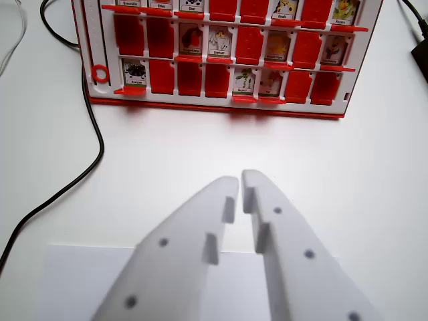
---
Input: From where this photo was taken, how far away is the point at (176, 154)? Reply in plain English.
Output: The distance from the camera to the point at (176, 154) comes out to 26.1 centimeters.
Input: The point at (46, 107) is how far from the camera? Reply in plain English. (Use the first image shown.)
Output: The estimated depth of the point at (46, 107) from the camera is 27.2 centimeters.
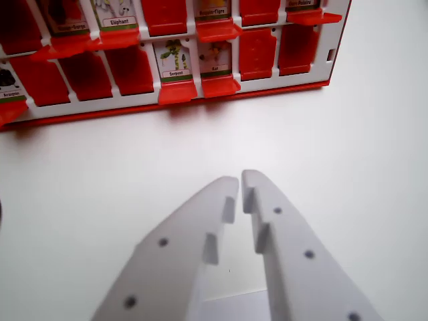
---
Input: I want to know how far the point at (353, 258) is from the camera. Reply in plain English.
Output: The estimated depth of the point at (353, 258) from the camera is 18.3 centimeters.
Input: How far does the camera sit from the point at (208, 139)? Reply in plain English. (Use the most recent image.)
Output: The depth at the point at (208, 139) is 19.6 centimeters.
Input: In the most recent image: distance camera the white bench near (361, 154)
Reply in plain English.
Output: The distance from the camera to the white bench near (361, 154) comes out to 19.8 centimeters.
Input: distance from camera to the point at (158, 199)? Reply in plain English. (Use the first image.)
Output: Relative to the camera, the point at (158, 199) sits at a depth of 24.2 centimeters.
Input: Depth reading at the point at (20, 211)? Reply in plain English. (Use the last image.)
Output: The image puts the point at (20, 211) at a depth of 17.9 centimeters.
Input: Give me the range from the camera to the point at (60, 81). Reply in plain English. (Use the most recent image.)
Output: In camera coordinates, the point at (60, 81) has a depth of 16.7 centimeters.
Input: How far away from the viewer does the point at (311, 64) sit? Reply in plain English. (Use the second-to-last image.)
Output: The distance from the camera to the point at (311, 64) comes out to 25.7 centimeters.
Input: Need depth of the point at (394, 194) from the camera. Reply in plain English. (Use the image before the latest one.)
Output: The estimated depth of the point at (394, 194) from the camera is 25.8 centimeters.
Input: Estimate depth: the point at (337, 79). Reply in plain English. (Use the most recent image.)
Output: The image puts the point at (337, 79) at a depth of 20.9 centimeters.
